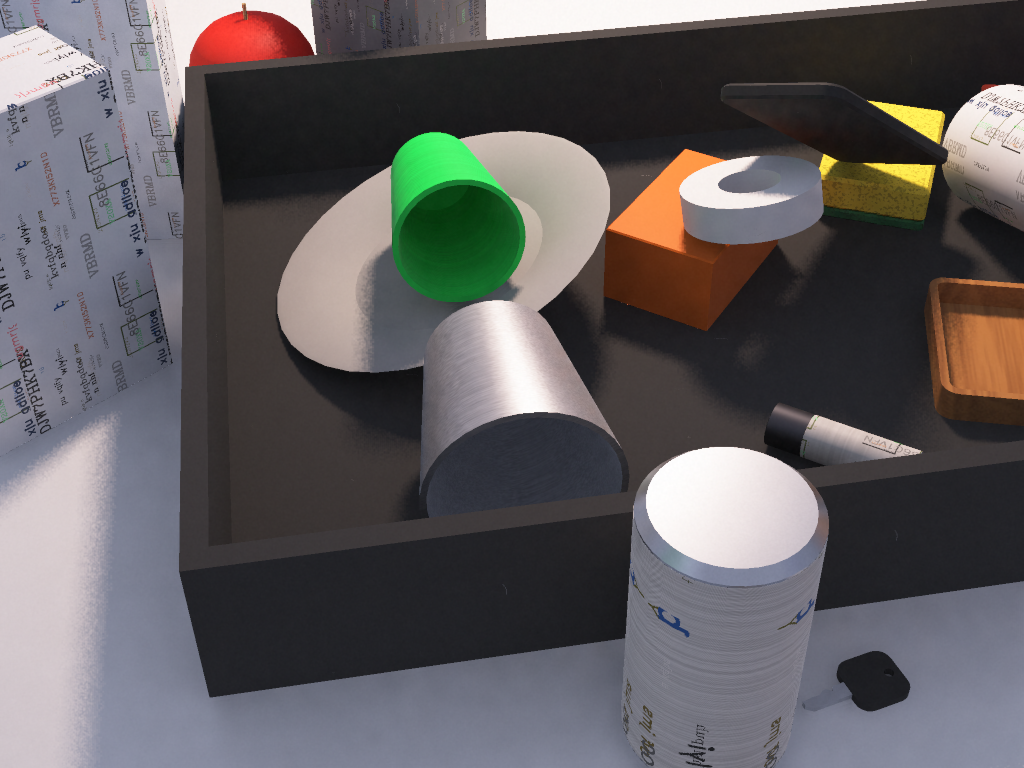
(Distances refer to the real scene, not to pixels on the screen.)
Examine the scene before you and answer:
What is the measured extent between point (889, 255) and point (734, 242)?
13.8 cm

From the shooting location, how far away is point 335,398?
707 mm

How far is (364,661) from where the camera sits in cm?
57.3

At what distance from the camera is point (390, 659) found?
22.64 inches

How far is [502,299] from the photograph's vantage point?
2.342 feet

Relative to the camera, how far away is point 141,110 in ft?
2.52

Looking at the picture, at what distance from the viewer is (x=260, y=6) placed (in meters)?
1.05

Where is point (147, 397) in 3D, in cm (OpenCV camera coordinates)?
(-18.4, 0.7, 71.4)

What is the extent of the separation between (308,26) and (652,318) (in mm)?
419

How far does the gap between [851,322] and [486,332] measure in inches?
9.11

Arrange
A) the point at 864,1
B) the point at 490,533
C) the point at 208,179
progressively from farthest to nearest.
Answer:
the point at 864,1, the point at 208,179, the point at 490,533

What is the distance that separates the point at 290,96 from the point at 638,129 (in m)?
0.22

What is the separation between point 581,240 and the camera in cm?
71.3

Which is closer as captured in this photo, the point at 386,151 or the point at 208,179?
the point at 208,179

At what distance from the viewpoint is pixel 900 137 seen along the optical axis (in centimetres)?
73.4

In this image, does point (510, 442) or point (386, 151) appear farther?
point (386, 151)

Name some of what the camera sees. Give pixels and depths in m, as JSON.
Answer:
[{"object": "cup", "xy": [451, 221], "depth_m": 0.776}]

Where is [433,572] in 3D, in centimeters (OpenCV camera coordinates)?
(-3.0, 7.3, 54.6)
